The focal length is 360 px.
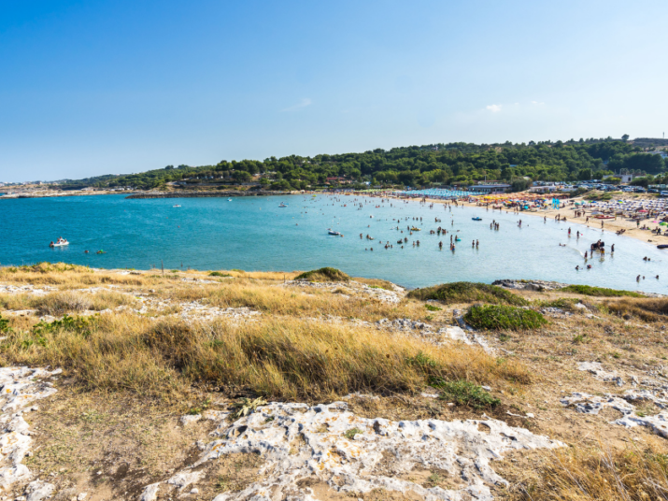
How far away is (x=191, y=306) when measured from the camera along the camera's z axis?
11879 mm

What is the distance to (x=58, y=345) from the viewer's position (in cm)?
639

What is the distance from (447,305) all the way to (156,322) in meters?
10.3

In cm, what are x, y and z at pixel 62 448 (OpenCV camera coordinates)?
(-298, 217, 391)

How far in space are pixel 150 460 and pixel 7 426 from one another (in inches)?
76.9

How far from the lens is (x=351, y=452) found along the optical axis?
3898 millimetres

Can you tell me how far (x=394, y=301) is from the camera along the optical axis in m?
14.6

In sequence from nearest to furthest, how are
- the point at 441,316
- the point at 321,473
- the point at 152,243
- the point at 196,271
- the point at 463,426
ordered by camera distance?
1. the point at 321,473
2. the point at 463,426
3. the point at 441,316
4. the point at 196,271
5. the point at 152,243

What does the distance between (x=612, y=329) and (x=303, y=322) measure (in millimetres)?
8985

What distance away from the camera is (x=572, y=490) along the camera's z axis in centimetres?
305

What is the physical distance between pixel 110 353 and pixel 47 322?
3.41 m

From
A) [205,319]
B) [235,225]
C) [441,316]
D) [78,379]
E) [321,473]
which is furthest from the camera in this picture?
[235,225]

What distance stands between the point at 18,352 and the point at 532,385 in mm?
8660

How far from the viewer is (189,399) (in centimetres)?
503

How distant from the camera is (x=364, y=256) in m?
42.1

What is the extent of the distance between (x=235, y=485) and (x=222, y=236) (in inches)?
2197

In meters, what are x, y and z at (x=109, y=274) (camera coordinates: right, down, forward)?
(-13.17, 1.41, 20.96)

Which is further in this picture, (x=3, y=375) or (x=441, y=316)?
(x=441, y=316)

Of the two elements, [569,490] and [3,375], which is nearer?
[569,490]

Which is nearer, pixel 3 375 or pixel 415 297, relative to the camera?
pixel 3 375

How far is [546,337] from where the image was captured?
30.6ft

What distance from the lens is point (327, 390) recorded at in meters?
5.27

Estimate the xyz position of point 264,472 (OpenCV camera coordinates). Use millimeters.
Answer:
(-698, 2226, 3615)
